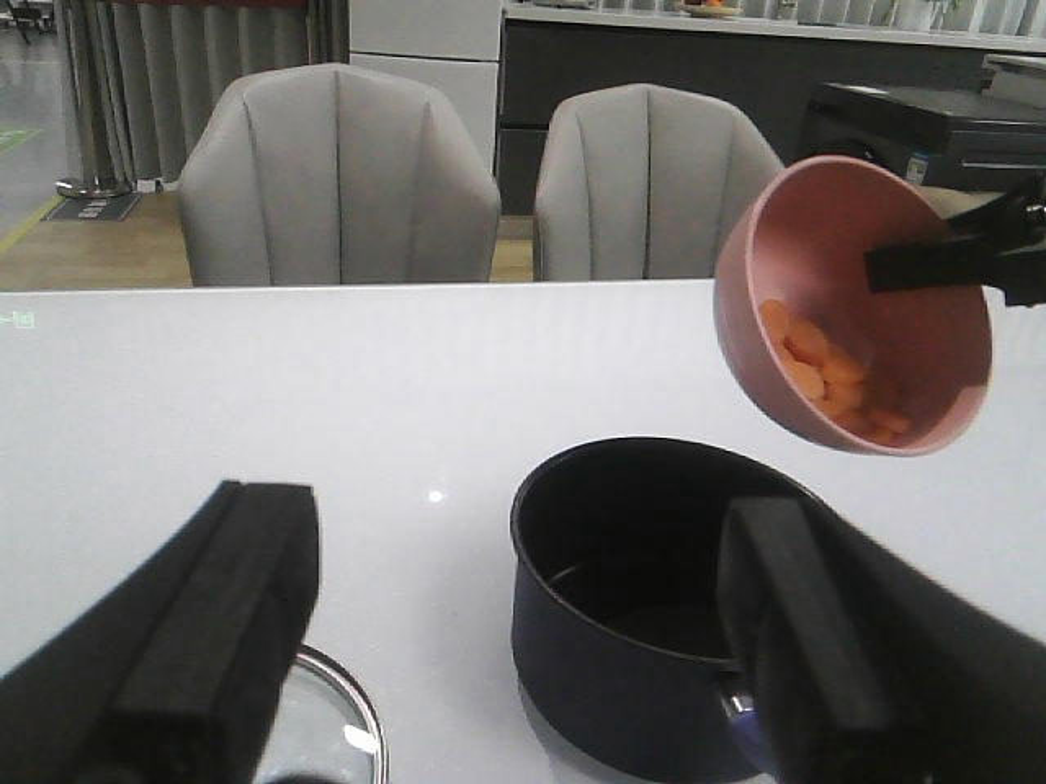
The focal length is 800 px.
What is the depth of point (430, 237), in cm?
130.4
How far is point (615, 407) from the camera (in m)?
0.679
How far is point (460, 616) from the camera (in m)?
0.445
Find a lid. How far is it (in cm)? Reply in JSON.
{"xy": [324, 739], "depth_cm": 37.4}
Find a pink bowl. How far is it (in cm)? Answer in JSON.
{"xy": [796, 249], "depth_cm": 37.7}
